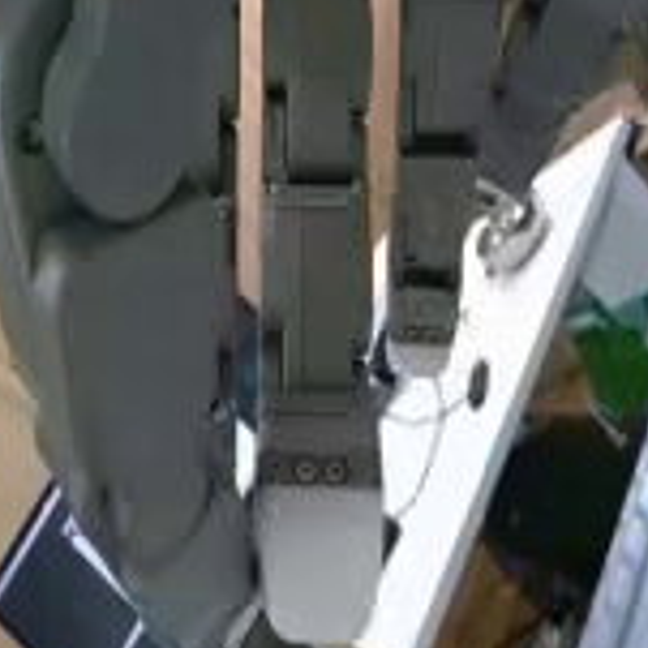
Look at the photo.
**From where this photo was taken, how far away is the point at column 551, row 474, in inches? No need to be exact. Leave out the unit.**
40

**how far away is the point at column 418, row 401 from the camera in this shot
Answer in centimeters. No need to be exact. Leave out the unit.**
93

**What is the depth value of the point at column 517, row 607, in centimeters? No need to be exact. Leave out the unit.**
159

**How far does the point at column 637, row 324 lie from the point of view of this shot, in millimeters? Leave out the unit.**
1111

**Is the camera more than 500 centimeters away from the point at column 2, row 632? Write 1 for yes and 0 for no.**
0

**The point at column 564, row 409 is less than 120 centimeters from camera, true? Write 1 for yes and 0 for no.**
0

